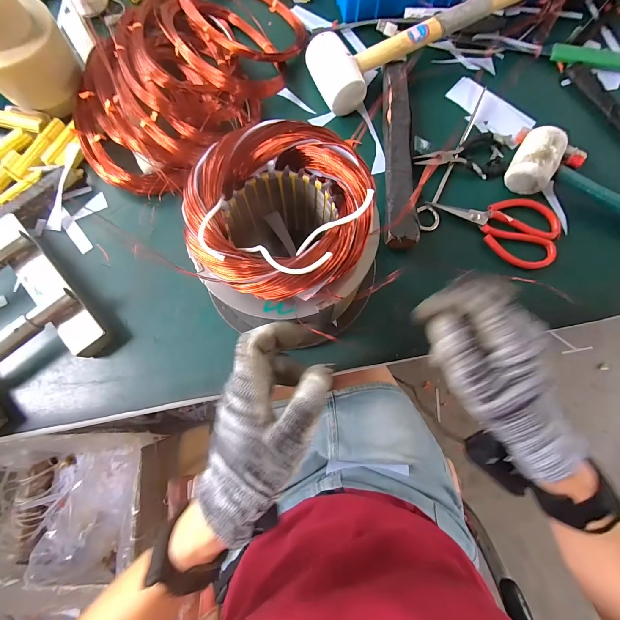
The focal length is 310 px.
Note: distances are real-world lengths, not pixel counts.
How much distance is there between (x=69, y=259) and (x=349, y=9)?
518 mm

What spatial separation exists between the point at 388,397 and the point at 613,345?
1005 mm

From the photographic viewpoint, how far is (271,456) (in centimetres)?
19.8

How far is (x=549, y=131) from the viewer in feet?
1.241

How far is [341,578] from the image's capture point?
9.85 inches

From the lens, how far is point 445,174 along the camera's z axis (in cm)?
40.3

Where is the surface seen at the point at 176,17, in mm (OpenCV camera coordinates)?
(-189, -412, 443)

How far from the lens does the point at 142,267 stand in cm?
38.9

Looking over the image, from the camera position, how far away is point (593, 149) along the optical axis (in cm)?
44.2

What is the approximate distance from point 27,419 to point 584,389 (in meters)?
1.404

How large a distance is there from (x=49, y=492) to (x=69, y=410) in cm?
64.7

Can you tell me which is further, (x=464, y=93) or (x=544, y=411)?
(x=464, y=93)

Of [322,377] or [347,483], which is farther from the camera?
[347,483]

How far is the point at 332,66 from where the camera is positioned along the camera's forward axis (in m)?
0.407

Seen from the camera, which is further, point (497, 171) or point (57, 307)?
point (497, 171)

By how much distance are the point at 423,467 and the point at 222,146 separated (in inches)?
19.13

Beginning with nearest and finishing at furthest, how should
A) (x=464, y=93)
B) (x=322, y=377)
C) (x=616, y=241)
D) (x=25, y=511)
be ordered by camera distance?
(x=322, y=377) < (x=616, y=241) < (x=464, y=93) < (x=25, y=511)

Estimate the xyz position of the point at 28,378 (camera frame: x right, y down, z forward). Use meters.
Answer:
(-0.323, 0.079, 0.361)

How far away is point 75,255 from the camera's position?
390mm

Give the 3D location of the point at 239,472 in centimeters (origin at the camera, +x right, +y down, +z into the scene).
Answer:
(-4.5, 10.3, 20.0)

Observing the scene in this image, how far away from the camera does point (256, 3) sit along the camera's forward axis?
482 mm

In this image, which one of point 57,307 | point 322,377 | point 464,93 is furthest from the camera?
point 464,93

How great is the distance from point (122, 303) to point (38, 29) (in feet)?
1.122
